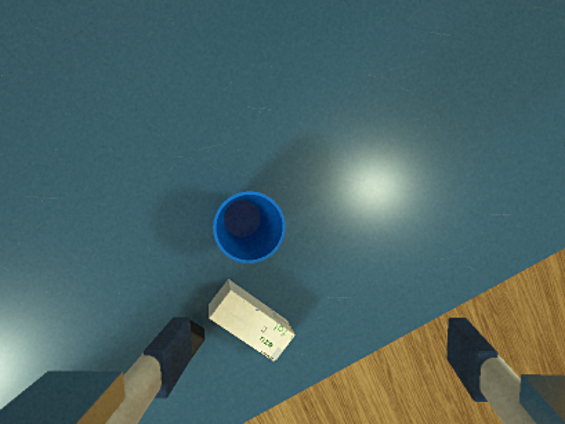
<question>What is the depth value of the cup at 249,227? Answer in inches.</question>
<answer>Approximately 19.1 inches.</answer>
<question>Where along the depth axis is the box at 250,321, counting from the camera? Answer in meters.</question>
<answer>Approximately 0.447 meters.</answer>
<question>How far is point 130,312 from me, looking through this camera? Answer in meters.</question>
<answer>Approximately 0.472 meters.</answer>
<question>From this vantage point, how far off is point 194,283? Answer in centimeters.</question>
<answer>Approximately 48.3 centimeters.</answer>
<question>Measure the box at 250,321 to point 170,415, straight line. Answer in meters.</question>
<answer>Approximately 0.166 meters.</answer>
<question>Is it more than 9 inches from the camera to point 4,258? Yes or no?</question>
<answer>Yes.</answer>
